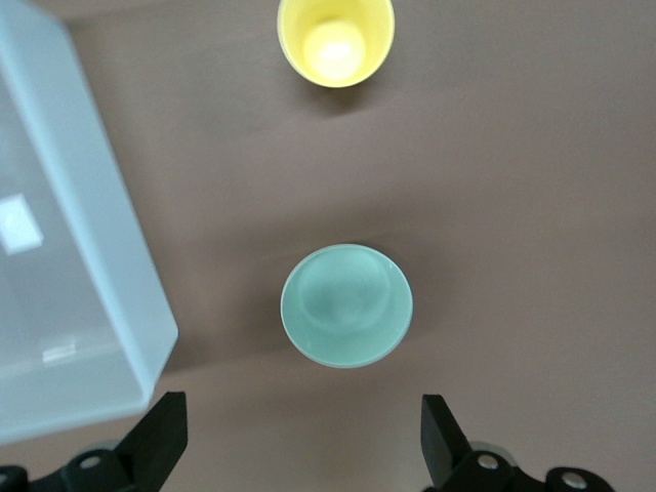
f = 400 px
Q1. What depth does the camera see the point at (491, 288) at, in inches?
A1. The depth is 16.1 inches.

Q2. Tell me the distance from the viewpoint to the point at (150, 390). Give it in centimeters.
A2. Approximately 31.2 centimeters.

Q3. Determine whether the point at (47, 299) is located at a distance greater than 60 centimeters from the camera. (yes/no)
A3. No.

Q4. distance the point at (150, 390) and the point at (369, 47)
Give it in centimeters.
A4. I get 32.6 centimeters.

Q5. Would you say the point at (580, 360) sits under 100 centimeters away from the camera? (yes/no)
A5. Yes.

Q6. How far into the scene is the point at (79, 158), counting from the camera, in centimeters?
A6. Maybe 29.6 centimeters.

